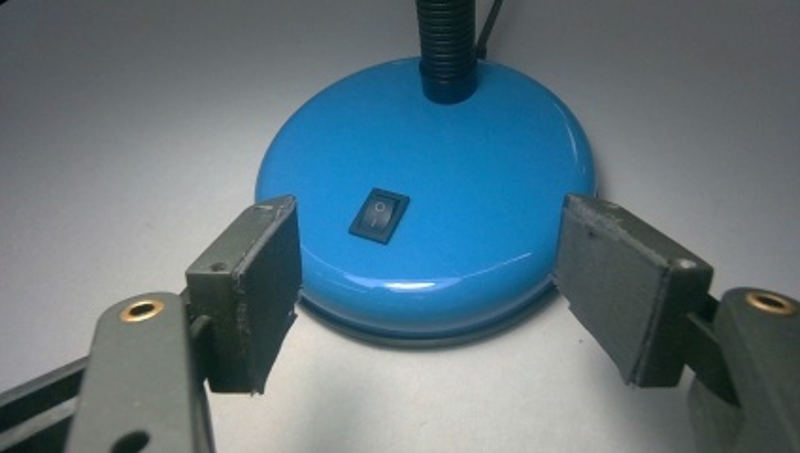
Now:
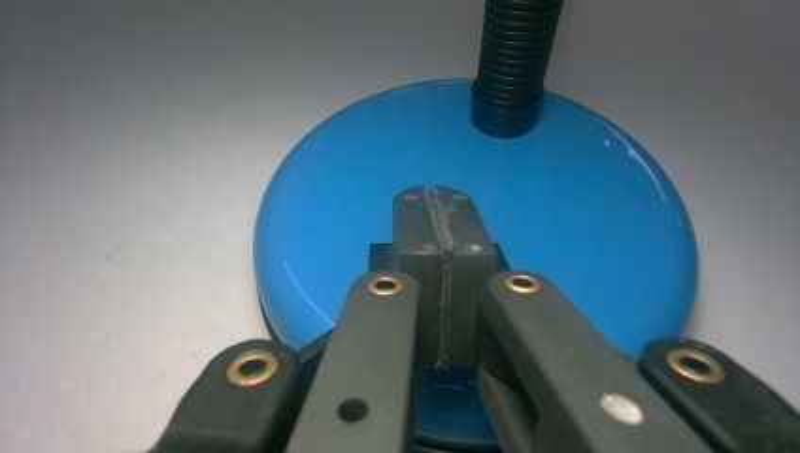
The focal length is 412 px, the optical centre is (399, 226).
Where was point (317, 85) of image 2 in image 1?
[304, 71]
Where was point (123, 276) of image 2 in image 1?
[161, 238]
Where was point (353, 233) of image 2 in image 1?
[328, 188]
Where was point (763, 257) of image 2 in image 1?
[666, 186]
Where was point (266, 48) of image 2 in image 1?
[260, 41]
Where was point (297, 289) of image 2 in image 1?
hidden
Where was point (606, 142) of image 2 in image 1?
[532, 101]
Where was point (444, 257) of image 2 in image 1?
moved
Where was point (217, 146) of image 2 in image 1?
[224, 131]
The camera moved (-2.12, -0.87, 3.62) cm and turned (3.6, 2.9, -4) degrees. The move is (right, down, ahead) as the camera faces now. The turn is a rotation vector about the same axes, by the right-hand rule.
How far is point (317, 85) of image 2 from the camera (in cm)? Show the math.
Same point in image 1: (304, 71)
Lens distortion: small
With the camera's turn undone = (304, 71) rotated by (-3.6, -2.9, 4) degrees = (294, 91)
Parallax in x = 294 - 317 = -23 px
Pixels from centre = 294 - 399 = -105 px
Depth = (focal length × move right - pixels from centre × move ahead) / parallax = (412 × (-2.12) - (-105) × 3.62) / (-23) = (-873.44 - (-380.1)) / (-23) = -493.34 / (-23) = 21.4 cm
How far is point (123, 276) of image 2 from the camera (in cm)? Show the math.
Same point in image 1: (161, 238)
Lens distortion: small
With the camera's turn undone = (161, 238) rotated by (-3.6, -2.9, 4) degrees = (130, 247)
Parallax in y = 247 - 276 = -29 px
Pixels from centre = 247 - 226 = 21 px
Depth = (focal length × move down - pixels from centre × move ahead) / parallax = (412 × (-0.87) - 21 × 3.62) / (-29) = (-358.44 - 76.02) / (-29) = -434.46 / (-29) = 15.0 cm
